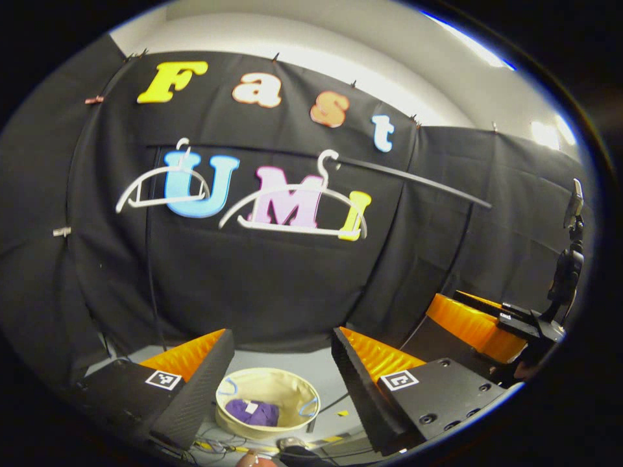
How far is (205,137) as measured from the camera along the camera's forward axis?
0.71 meters

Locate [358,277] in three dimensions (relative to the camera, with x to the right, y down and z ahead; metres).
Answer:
(0.298, 0.310, 1.245)

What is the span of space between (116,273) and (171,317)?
0.43m

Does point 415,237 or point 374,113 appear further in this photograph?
point 415,237

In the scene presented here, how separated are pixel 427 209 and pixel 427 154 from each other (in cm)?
42.0

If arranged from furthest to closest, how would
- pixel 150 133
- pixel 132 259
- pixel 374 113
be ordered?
pixel 374 113 → pixel 132 259 → pixel 150 133

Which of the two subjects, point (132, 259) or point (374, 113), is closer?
point (132, 259)

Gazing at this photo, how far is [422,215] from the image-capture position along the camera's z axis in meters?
1.14

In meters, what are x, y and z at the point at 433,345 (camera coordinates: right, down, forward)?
(0.726, 0.700, 0.868)

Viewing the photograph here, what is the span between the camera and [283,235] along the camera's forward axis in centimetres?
97.1

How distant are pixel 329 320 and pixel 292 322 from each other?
0.907ft

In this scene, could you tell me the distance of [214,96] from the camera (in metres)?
0.65

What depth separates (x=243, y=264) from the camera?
0.94 metres

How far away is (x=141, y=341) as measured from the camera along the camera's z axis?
2.618ft

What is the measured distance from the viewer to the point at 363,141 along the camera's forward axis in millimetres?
982

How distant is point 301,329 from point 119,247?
120.6 cm

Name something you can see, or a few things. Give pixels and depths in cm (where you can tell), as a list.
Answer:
- purple clothes [254, 412]
- pale grey floor [322, 373]: 108.4 cm
- cream laundry hamper [290, 389]: 60.1 cm

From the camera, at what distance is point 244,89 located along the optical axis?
0.69 meters
